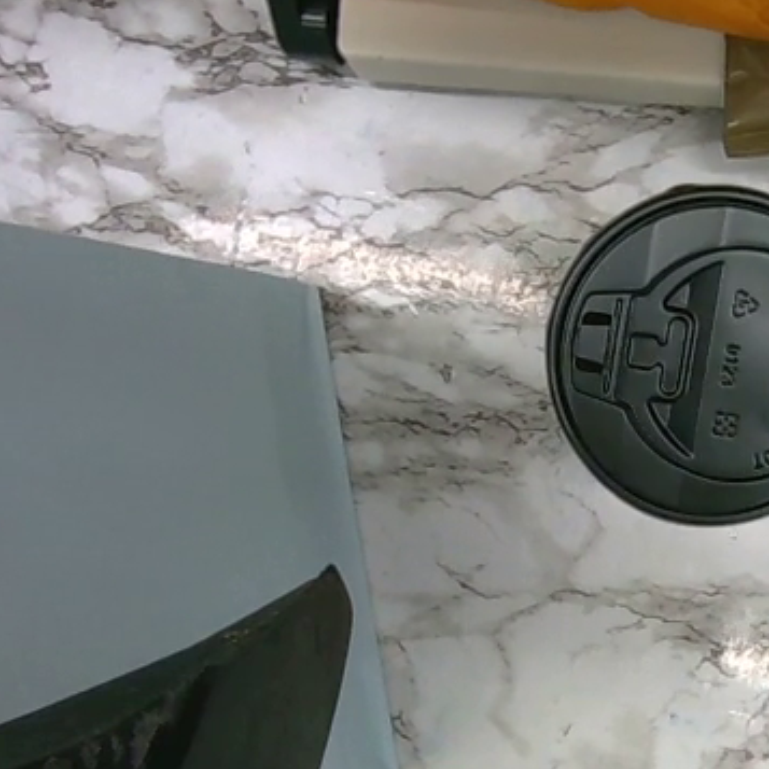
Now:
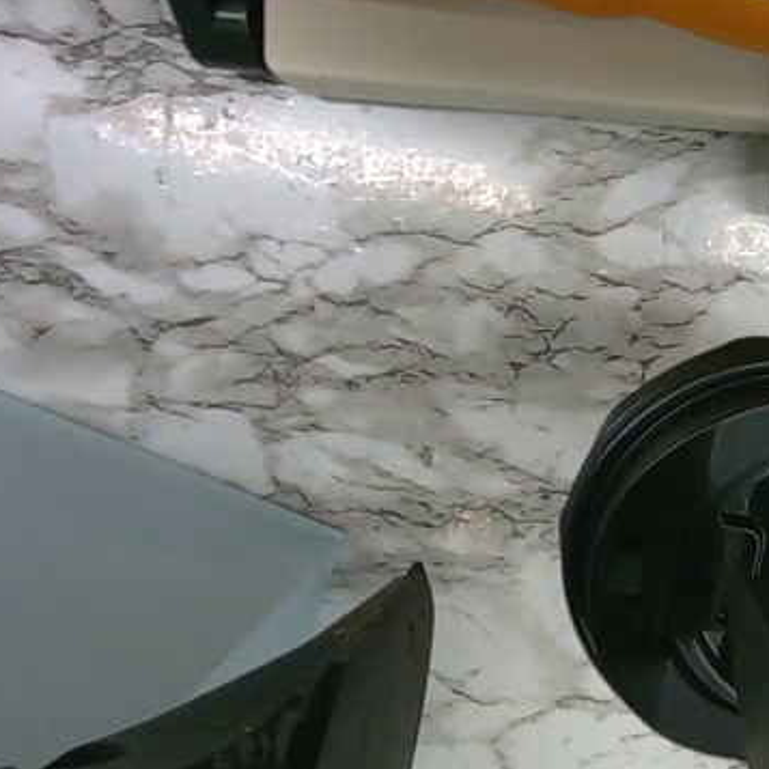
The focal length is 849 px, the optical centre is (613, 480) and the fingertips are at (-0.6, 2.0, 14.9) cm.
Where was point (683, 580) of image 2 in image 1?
[636, 355]
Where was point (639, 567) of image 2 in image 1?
[602, 340]
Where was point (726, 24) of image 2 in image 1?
[679, 5]
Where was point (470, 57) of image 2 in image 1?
[491, 41]
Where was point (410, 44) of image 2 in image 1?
[446, 32]
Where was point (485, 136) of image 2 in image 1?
[502, 115]
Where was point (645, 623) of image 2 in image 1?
[605, 390]
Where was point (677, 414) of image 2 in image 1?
[624, 228]
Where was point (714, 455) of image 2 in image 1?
[652, 248]
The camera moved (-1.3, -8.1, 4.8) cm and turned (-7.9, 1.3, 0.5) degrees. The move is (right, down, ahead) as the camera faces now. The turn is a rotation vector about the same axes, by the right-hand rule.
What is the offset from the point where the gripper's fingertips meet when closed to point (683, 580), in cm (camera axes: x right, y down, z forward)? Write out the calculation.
Match in image 1: (636, 355)
Lens distortion: small
Without the rotation = (636, 355) rotated by (7.9, -1.3, -0.5) degrees = (615, 232)
Parallax in y = 232 - 580 = -348 px
Pixels from centre = 232 - 480 = -248 px
Depth = (focal length × move down - pixels from centre × move ahead) / parallax = (849 × (-8.1) - (-248) × 4.8) / (-348) = (-6876.9 - (-1190.4)) / (-348) = -5686.5 / (-348) = 16.3 cm
Right of the camera = (x - centre x) × depth / focal length = (683 - 613) × 16.3 / 849 = 1.3 cm
Down from the camera = (y - centre y) × depth / focal length = (580 - 480) × 16.3 / 849 = 1.9 cm
From the fingertips = (right, down, depth) - fingertips = (1.3, 1.9, 16.3) - (-0.6, 2.0, 14.9) = (1.9, -0.1, 1.4) cm
Between the fingers? maybe
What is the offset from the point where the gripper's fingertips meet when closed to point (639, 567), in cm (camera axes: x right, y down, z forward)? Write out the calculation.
Match in image 1: (602, 340)
Lens distortion: small
Without the rotation = (602, 340) rotated by (7.9, -1.3, -0.5) degrees = (580, 216)
Parallax in y = 216 - 567 = -351 px
Pixels from centre = 216 - 480 = -264 px
Depth = (focal length × move down - pixels from centre × move ahead) / parallax = (849 × (-8.1) - (-264) × 4.8) / (-351) = (-6876.9 - (-1267.2)) / (-351) = -5609.7 / (-351) = 16.0 cm
Right of the camera = (x - centre x) × depth / focal length = (639 - 613) × 16.0 / 849 = 0.5 cm
Down from the camera = (y - centre y) × depth / focal length = (567 - 480) × 16.0 / 849 = 1.6 cm
From the fingertips = (right, down, depth) - fingertips = (0.5, 1.6, 16.0) - (-0.6, 2.0, 14.9) = (1.1, -0.4, 1.1) cm
Between the fingers? maybe
